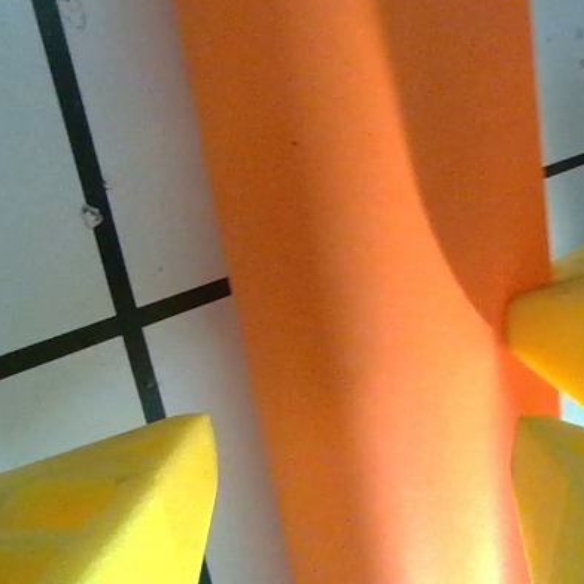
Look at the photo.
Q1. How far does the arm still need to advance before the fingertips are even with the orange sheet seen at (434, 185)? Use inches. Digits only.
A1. 2.3

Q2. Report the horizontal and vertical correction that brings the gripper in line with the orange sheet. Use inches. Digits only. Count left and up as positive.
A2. [-0.7, 0.8]

